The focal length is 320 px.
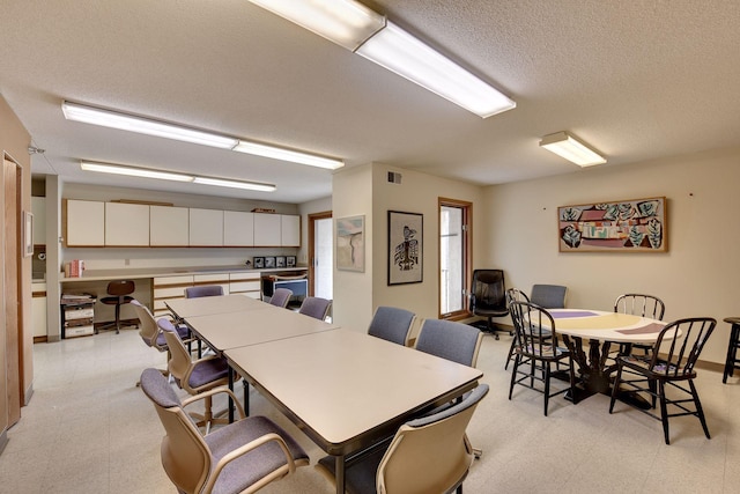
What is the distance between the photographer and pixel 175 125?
2.71 meters

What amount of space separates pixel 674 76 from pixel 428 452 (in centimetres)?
257

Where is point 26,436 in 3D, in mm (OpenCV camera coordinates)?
(-2466, 1359, 2307)

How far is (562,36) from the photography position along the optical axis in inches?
63.6

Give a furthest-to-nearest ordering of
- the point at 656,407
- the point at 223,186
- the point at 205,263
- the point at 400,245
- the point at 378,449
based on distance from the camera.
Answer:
the point at 205,263
the point at 223,186
the point at 400,245
the point at 656,407
the point at 378,449

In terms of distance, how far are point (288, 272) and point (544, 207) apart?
5.03 meters

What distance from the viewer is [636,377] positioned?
3.36 metres

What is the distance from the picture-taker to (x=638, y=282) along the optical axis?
4000mm

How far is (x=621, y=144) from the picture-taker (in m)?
3.27

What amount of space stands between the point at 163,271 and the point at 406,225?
4651mm

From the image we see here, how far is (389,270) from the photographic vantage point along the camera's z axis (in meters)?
4.19

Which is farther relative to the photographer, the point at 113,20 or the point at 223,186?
the point at 223,186

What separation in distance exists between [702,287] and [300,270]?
628cm

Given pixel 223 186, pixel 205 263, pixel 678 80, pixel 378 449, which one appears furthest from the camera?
pixel 205 263

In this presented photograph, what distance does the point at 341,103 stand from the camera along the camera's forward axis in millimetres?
2371

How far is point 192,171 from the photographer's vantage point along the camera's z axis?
4434 millimetres

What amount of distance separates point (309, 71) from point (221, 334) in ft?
6.33

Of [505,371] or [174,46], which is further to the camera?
[505,371]

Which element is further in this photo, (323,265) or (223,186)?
(323,265)

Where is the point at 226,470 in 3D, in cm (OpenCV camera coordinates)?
(-60, 93, 134)

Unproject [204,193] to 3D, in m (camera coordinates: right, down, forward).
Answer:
(-3.22, -1.03, 6.24)

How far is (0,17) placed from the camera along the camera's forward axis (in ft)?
4.84

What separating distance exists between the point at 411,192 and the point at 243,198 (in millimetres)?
4015
